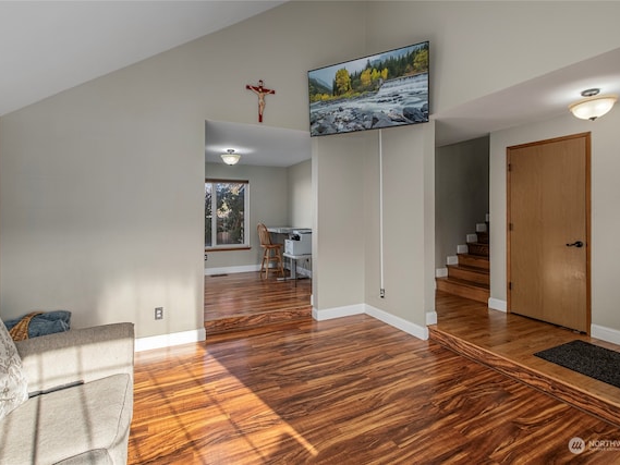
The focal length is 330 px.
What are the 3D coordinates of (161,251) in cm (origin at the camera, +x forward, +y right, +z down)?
(328, -152, 19)

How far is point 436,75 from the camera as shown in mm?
3323

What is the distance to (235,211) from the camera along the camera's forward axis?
689 centimetres

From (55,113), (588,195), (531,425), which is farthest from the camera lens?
(588,195)

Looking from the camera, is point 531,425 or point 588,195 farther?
point 588,195

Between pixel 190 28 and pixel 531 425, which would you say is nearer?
pixel 531 425

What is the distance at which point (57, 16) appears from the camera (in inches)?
76.6

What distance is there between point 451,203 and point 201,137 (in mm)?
4192

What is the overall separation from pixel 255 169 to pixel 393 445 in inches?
231

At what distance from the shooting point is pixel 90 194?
9.85 feet

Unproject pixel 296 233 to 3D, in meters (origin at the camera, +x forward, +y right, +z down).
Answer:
(5.60, -0.23, 0.02)

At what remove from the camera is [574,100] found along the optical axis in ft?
9.93

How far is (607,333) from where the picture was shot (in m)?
3.28

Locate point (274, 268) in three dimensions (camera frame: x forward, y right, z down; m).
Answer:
(7.01, -0.79, 0.78)

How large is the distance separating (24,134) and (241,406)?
9.61 feet

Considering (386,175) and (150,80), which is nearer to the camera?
(150,80)

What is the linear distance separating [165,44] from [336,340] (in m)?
3.43

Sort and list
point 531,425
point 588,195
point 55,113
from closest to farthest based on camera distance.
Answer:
point 531,425
point 55,113
point 588,195

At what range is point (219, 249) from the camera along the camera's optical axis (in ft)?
22.0

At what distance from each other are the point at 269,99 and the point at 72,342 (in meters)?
3.02

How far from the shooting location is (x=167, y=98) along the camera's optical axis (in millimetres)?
3253

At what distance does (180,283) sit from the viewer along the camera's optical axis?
3.37 m

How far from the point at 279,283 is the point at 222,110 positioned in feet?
10.3
